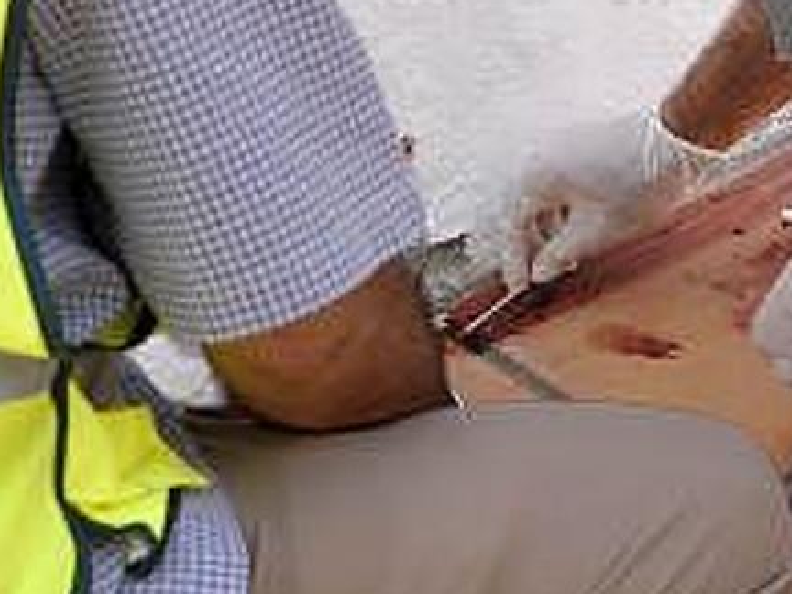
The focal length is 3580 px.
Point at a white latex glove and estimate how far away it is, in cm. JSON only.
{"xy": [591, 195], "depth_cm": 233.1}
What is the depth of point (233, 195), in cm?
159.4
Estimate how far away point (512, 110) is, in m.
2.442
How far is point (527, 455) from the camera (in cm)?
176.3
